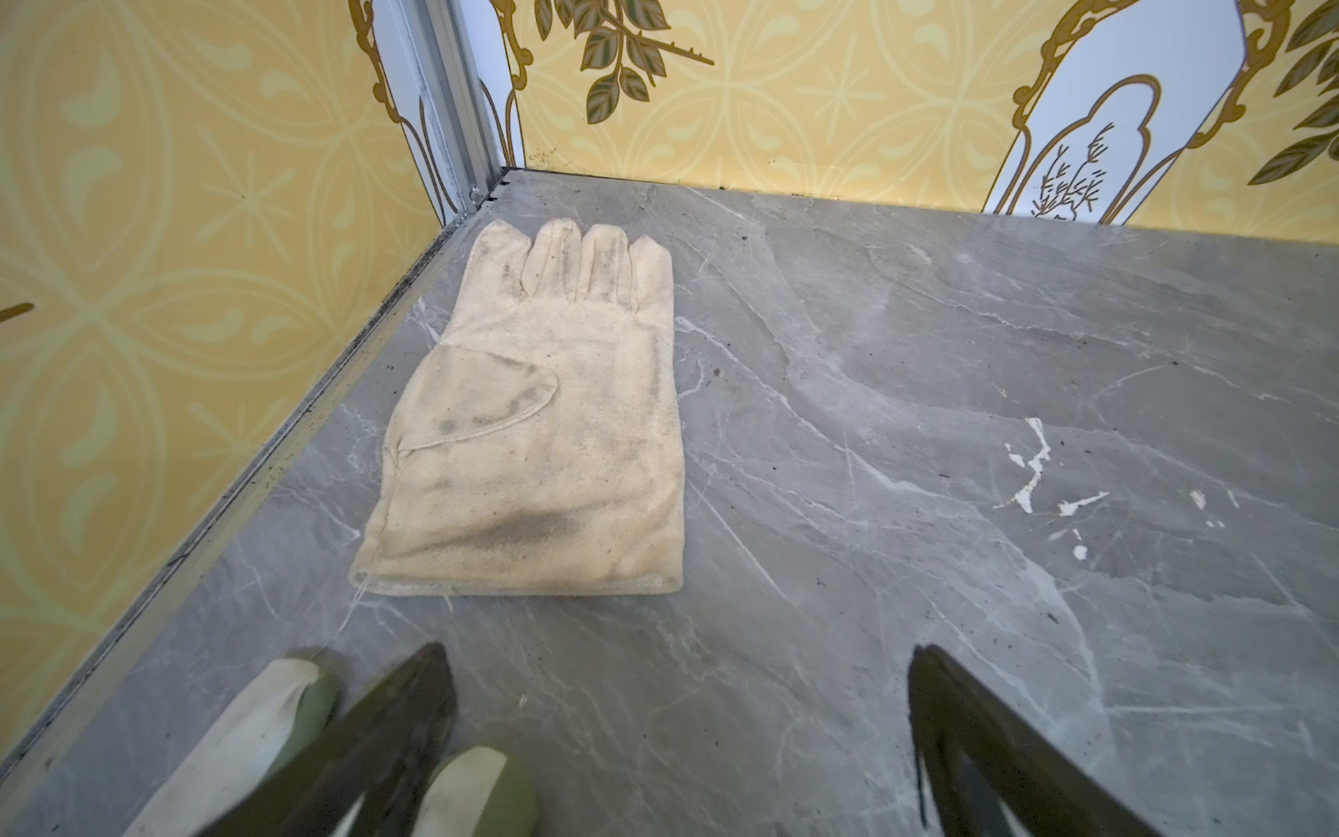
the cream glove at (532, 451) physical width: 140 millimeters
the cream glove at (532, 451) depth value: 222 millimeters
